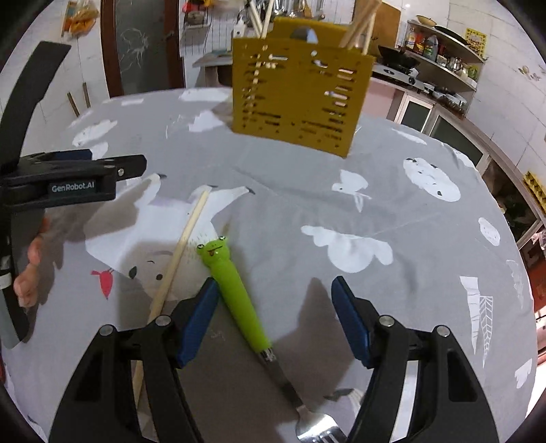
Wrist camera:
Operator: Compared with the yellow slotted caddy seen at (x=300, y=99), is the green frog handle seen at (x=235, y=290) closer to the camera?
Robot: yes
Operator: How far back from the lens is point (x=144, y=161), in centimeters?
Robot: Estimated at 14.6 centimeters.
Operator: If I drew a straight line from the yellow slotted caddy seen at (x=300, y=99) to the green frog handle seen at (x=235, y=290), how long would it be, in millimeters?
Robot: roughly 201 millimeters
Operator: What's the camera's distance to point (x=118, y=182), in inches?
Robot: Looks like 7.2 inches.
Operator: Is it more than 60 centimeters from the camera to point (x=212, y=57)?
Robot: yes
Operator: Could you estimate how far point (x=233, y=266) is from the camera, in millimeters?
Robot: Around 129 millimeters.
